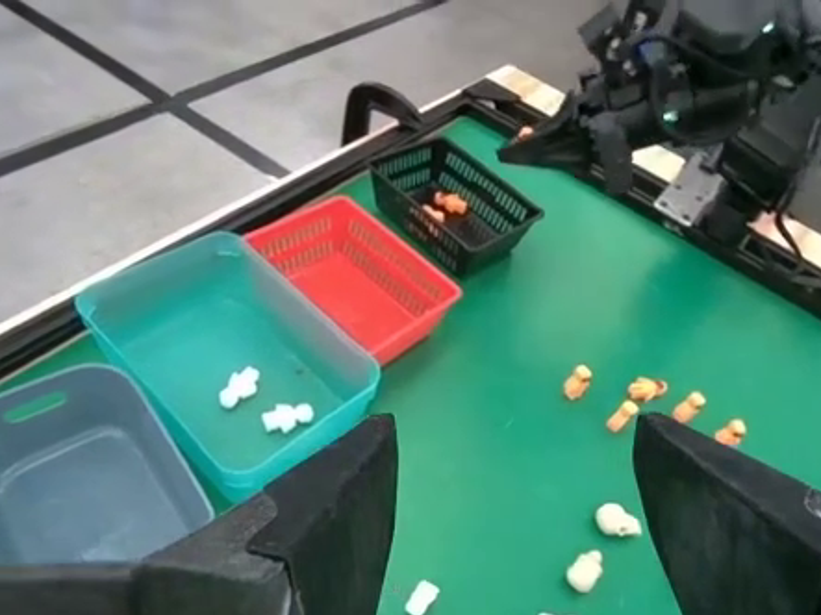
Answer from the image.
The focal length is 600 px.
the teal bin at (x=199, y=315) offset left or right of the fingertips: Left 8.8 in
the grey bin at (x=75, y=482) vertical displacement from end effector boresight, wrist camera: Down 6.4 in
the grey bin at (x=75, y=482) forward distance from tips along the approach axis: 9.1 in
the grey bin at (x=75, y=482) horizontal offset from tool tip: Left 10.2 in
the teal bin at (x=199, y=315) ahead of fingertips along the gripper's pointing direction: 14.4 in
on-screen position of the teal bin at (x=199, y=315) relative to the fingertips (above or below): Above
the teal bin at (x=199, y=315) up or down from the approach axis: Down
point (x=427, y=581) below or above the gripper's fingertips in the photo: Below
